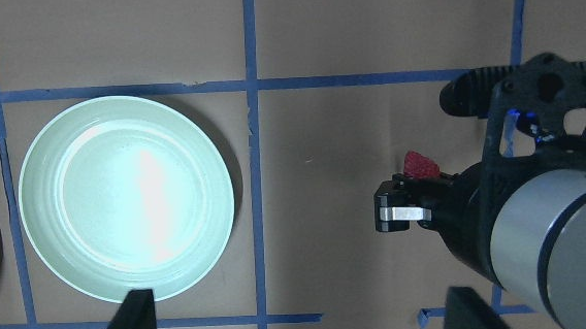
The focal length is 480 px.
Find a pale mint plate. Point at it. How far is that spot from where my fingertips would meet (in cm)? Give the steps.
Where the fingertips would meet: pixel (298, 302), depth ≈ 15.9 cm
Pale mint plate: pixel (126, 188), depth ≈ 45.6 cm
Forward = object depth - fingertip depth = 45.6 - 15.9 = 29.7 cm
Right of the fingertips ≈ -14.2 cm
Down from the fingertips ≈ -3.6 cm
Straight-line distance = sqrt(forward^2 + right^2 + down^2) = sqrt(29.7^2 + (-14.2)^2 + (-3.6)^2) = 33.1 cm
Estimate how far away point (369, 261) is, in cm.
48.0
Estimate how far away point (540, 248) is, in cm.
20.9
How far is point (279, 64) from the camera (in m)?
0.437
